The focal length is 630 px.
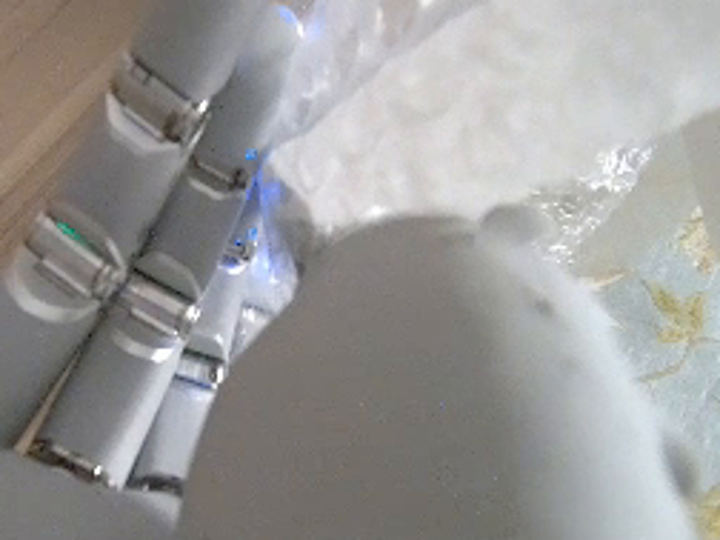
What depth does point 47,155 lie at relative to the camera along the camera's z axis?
0.293 m

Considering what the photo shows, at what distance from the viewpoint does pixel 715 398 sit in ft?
1.793

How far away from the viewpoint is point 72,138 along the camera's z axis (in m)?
0.306

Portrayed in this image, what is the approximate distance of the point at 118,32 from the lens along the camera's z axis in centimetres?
31.8

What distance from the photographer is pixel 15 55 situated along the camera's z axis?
0.260m

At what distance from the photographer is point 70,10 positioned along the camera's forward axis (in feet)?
0.930

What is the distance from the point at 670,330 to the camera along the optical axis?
0.580 m

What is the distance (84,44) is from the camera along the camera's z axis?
0.975 ft
